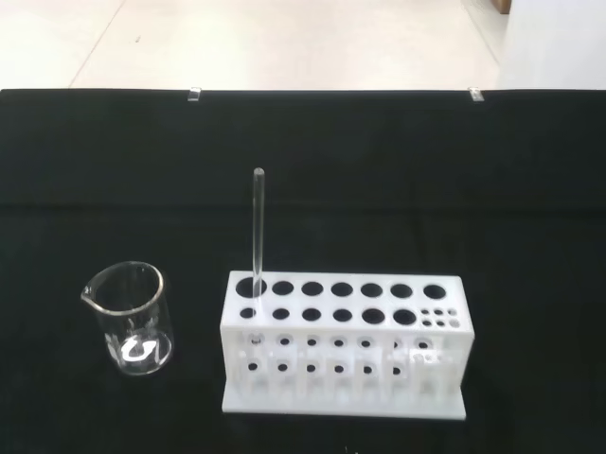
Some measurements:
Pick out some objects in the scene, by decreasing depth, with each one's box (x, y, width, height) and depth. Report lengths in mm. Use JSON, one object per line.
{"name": "clear plastic clip", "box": [187, 87, 15, 15], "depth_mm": 1025}
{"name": "clear plastic clip", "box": [469, 87, 16, 15], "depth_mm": 1025}
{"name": "glass beaker", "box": [80, 261, 93, 114], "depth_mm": 584}
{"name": "glass stirring rod", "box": [252, 167, 13, 145], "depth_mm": 445}

